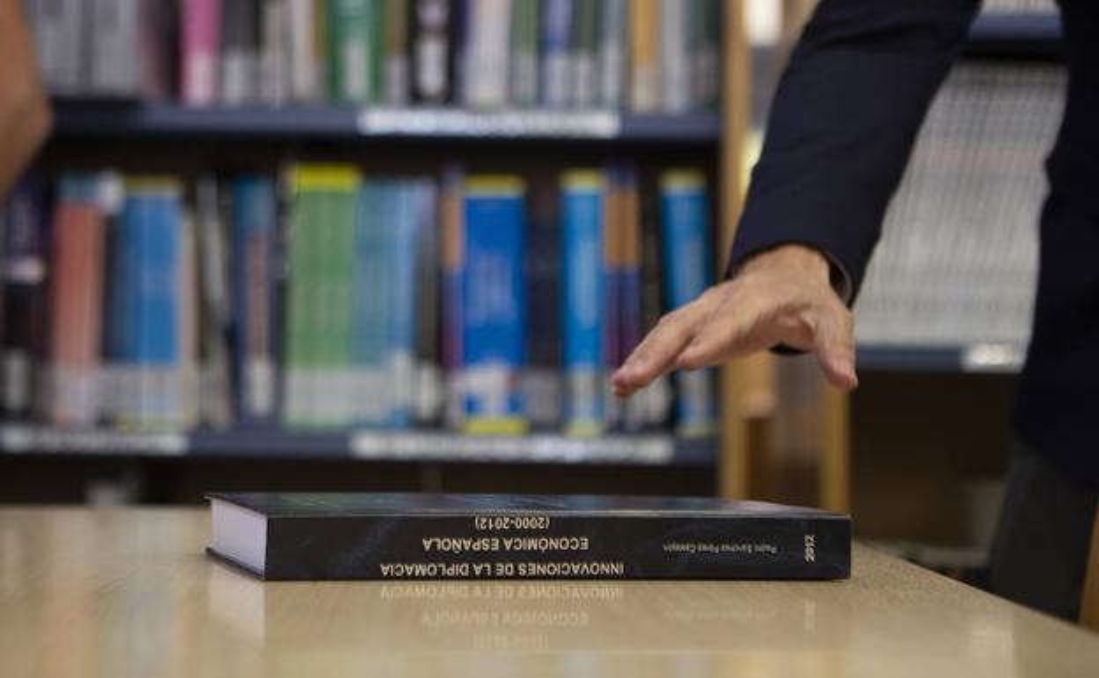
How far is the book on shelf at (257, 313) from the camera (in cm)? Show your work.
Edge pixels: (253, 175), (259, 420)
Actual span ≈ 31.6 cm
Span in the image = √((259 − 253)² + (420 − 175)²) = 245 px
Focal length ≈ 1660 px
Depth = focal length × actual span / span in the image = 1660 × 31.6 / 245 = 214.1 cm
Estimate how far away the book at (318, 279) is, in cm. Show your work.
Edge pixels: (325, 163), (320, 427)
Actual span ≈ 33.7 cm
Span in the image = √((325 − 320)² + (427 − 163)²) = 264 px
Depth = focal length × actual span / span in the image = 1660 × 33.7 / 264 = 211.9 cm
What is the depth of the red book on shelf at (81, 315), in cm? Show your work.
Edge pixels: (81, 173), (73, 427)
Actual span ≈ 32.7 cm
Span in the image = √((81 − 73)² + (427 − 173)²) = 254 px
Depth = focal length × actual span / span in the image = 1660 × 32.7 / 254 = 213.7 cm
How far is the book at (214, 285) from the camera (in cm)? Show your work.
Edge pixels: (211, 173), (218, 429)
Actual span ≈ 32.8 cm
Span in the image = √((218 − 211)² + (429 − 173)²) = 256 px
Depth = focal length × actual span / span in the image = 1660 × 32.8 / 256 = 212.7 cm
